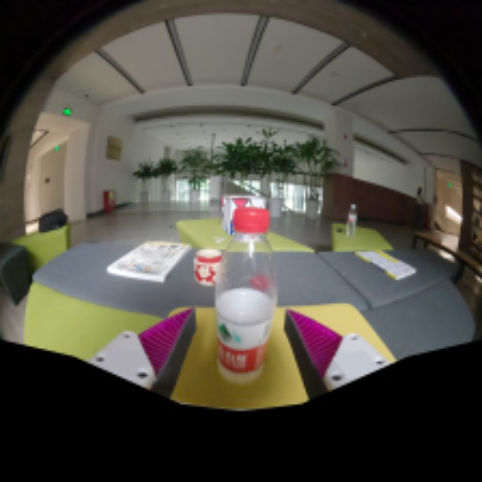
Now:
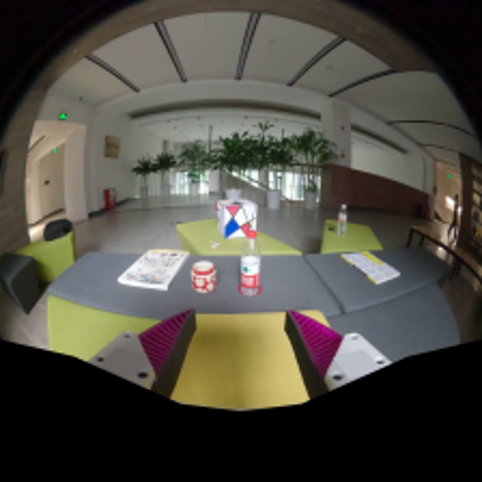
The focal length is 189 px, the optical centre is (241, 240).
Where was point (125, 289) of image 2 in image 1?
[115, 279]
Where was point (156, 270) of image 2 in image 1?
[152, 260]
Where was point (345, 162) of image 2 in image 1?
[347, 171]
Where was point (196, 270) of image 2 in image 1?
[201, 256]
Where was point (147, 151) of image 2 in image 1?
[149, 156]
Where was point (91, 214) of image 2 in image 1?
[89, 214]
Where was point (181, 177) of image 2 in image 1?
[182, 185]
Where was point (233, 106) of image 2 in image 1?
[237, 113]
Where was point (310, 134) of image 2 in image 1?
[314, 142]
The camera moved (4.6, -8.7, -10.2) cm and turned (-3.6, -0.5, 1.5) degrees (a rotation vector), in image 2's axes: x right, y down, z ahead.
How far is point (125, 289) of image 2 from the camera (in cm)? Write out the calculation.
Match in image 1: (115, 279)
Lens distortion: too large to triangulate
Depth ~ 63.5 cm
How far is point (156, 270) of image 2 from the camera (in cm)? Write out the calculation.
Match in image 1: (152, 260)
Lens distortion: too large to triangulate
Depth ~ 77.0 cm
